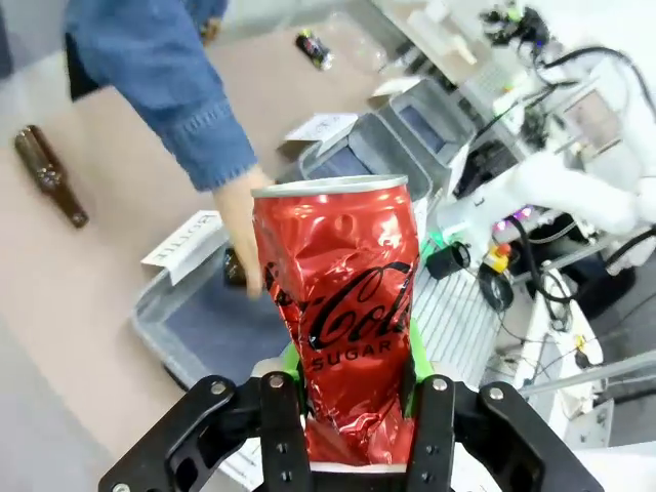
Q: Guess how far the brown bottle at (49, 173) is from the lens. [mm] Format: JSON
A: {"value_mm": 422}
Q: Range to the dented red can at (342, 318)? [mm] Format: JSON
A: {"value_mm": 106}
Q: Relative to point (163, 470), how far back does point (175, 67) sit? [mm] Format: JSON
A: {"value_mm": 252}
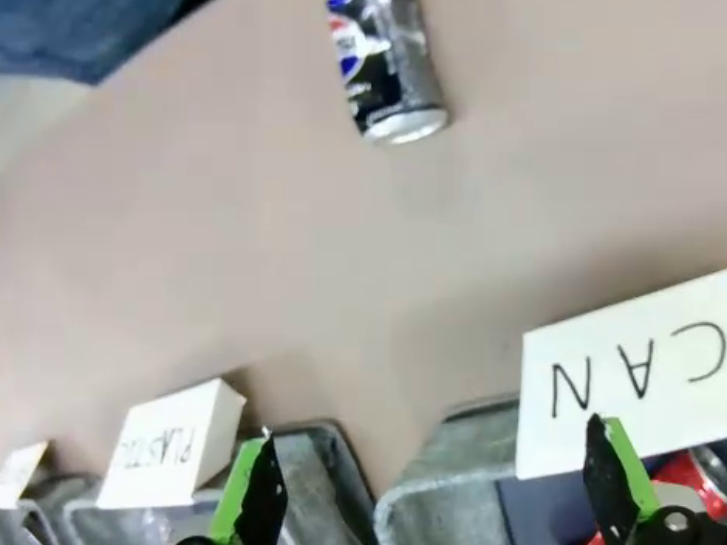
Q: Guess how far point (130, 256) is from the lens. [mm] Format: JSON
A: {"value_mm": 506}
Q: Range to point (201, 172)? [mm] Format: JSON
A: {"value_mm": 446}
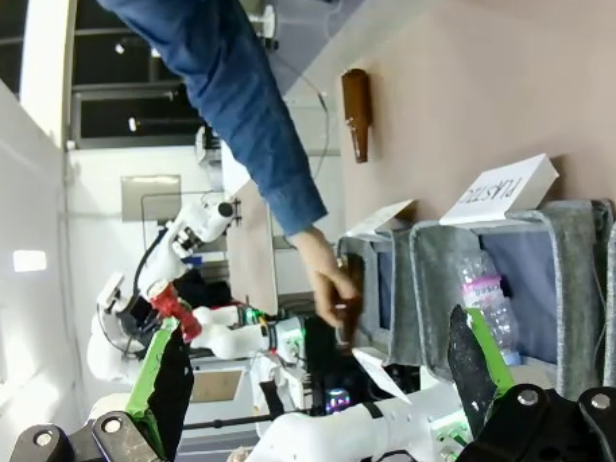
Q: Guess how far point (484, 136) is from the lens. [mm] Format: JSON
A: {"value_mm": 626}
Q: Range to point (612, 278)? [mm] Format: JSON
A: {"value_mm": 312}
